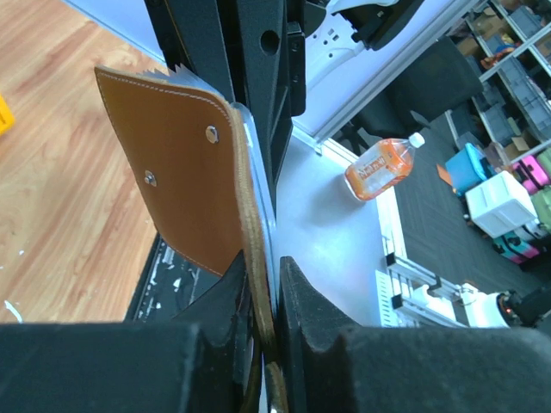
Distance, the surface at <379, 208> to the surface at <539, 84>?
a) 2.14 meters
b) 4.69 meters
b
Can you estimate how far the surface at <190, 289> is from the surface at <521, 218>?
a) 7.20 meters
b) 13.46 meters
c) 3.85 meters
d) 2.06 meters
c
Quick one: depth of the surface at <190, 289>?
a) 2.30 meters
b) 0.53 meters
c) 0.86 meters
d) 1.41 meters
b
Measure the surface at <411, 239> to the surface at <529, 218>, straight line.
a) 1.49 meters
b) 0.31 meters
c) 0.14 meters
d) 0.68 meters
a
From where the camera stands, is the surface at <411, 239> or the surface at <529, 218> closer?
a) the surface at <529, 218>
b) the surface at <411, 239>
b
I need to know which is nearer the camera, the surface at <379, 208> or the surface at <105, 47>.
a) the surface at <379, 208>
b) the surface at <105, 47>
b
Less than 2.1 meters from the camera: is that where the surface at <539, 84> is?
a) No
b) Yes
a
